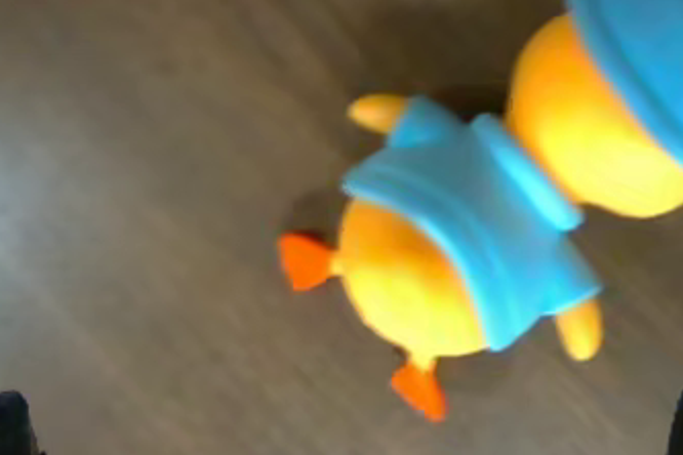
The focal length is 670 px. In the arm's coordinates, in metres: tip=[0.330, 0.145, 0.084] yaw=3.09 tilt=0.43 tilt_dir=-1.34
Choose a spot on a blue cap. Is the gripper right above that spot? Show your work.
Blue cap: at (671, 42)
Going straight down, the gripper lands at: (387, 331)
Error right in the picture ≈ 0.056 m
Error up in the picture ≈ 0.061 m
Picture right, in the arm's axes = (cos(yaw), sin(yaw)) = (cos(3.09), sin(3.09)) = (-0.999, 0.052)
Picture up, in the arm's axes = (-sin(yaw), cos(yaw)) = (-0.052, -0.999)
Move = error right × picture right + error up × picture up = 0.056 × (-0.999, 0.052) + 0.061 × (-0.052, -0.999) = (-0.059, -0.058) m
Target = tip + move = (0.330, 0.145) + (-0.059, -0.058) = (0.271, 0.087) m
Distance to move = √((-0.059)² + (-0.058)²) = 0.083 m
Lined up (within 0.02 m)? 0.083 ≥ 0.02, so no
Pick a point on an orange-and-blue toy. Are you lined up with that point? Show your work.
Orange-and-blue toy: at (643, 83)
Going straight down, the gripper lands at: (387, 331)
Error right in the picture ≈ 0.050 m
Error up in the picture ≈ 0.053 m
Picture right, in the arm's axes = (cos(yaw), sin(yaw)) = (cos(3.09), sin(3.09)) = (-0.999, 0.052)
Picture up, in the arm's axes = (-sin(yaw), cos(yaw)) = (-0.052, -0.999)
Move = error right × picture right + error up × picture up = 0.050 × (-0.999, 0.052) + 0.053 × (-0.052, -0.999) = (-0.053, -0.050) m
Target = tip + move = (0.330, 0.145) + (-0.053, -0.050) = (0.277, 0.095) m
Distance to move = √((-0.053)² + (-0.050)²) = 0.073 m
Lined up (within 0.02 m)? 0.073 ≥ 0.02, so no
